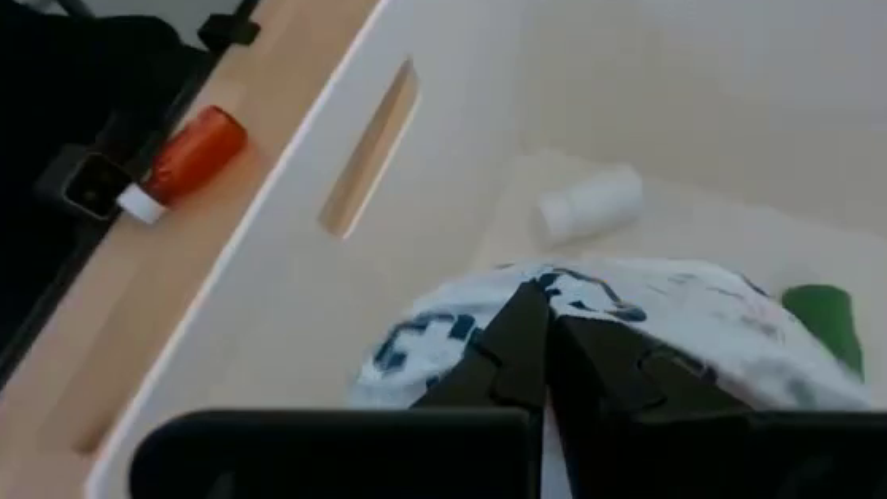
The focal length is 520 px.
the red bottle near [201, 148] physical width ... 0.043 m
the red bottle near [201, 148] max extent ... 0.104 m
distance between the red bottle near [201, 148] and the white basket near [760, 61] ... 0.401 m
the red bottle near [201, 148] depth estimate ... 0.413 m
